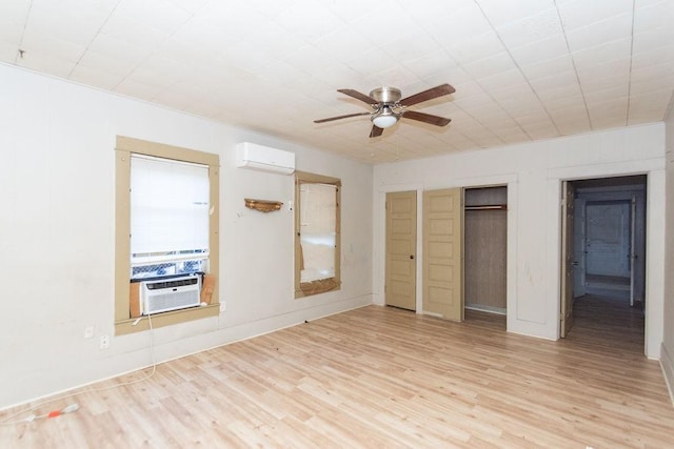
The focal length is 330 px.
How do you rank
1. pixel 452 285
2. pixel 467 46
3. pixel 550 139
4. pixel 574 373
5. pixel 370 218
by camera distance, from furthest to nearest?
1. pixel 370 218
2. pixel 452 285
3. pixel 550 139
4. pixel 574 373
5. pixel 467 46

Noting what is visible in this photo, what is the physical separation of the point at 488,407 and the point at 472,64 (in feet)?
8.87

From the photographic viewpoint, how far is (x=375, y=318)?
5.32 metres

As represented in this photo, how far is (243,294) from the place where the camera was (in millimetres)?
4191

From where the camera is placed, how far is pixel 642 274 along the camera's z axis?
6.51m

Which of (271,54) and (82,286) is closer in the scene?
(271,54)

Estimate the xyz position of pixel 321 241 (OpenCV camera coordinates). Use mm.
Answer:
(-248, 273, 5309)

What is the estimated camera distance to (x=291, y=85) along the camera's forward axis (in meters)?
2.88

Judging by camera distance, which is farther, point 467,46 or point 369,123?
point 369,123

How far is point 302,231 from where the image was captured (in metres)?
5.00

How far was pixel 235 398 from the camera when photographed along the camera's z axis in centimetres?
275

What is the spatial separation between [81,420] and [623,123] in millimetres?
5945

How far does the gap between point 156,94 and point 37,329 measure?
2.28 m

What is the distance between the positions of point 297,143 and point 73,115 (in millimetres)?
2623

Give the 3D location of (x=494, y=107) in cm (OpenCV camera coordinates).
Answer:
(160, -119, 332)

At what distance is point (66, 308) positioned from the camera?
112 inches

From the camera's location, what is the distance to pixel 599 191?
750cm

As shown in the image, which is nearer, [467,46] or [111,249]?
[467,46]

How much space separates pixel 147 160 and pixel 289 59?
1926 mm

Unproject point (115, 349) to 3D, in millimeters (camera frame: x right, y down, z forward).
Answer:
(-2106, 1191, 3111)

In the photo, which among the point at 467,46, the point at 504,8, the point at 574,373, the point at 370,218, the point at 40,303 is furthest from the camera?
the point at 370,218

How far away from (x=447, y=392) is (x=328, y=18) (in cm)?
305

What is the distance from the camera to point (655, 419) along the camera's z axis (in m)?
2.49
